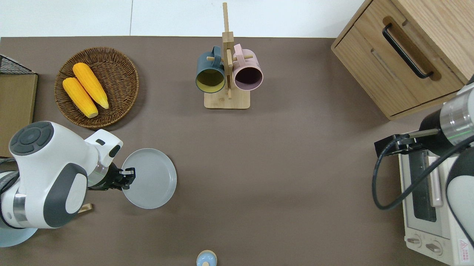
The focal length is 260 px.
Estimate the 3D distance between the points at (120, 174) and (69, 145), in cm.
20.6
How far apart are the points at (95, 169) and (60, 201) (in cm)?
11.7
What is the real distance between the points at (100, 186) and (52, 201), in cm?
18.3
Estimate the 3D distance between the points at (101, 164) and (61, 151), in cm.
11.7
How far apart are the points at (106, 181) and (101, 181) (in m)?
0.01
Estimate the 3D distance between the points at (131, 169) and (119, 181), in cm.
5.3
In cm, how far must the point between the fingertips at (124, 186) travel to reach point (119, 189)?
1.9
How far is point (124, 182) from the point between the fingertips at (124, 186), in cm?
5.7
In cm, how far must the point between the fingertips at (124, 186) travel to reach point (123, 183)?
6.1
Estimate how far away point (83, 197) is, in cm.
47.1
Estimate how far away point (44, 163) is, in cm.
41.4
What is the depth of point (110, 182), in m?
0.61
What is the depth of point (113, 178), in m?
0.61
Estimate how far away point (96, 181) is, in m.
0.56
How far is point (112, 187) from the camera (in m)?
0.69
